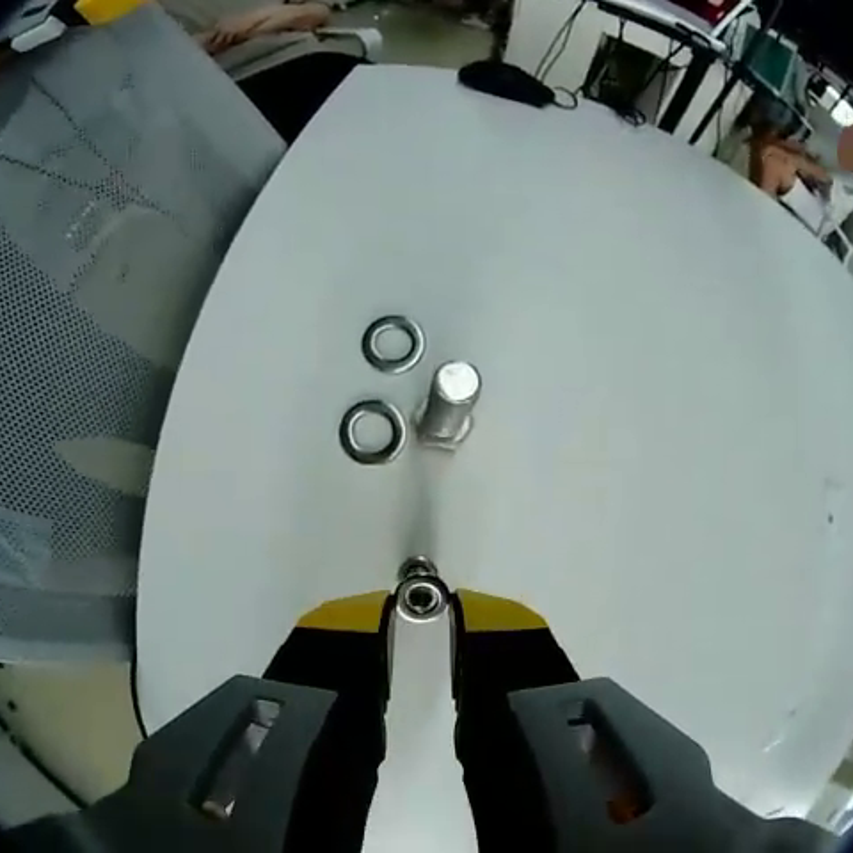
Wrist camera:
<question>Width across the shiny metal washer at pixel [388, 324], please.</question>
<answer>Roughly 1.4 in.</answer>
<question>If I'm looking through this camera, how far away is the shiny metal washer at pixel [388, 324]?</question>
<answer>The camera is 8.6 in from the shiny metal washer at pixel [388, 324].</answer>
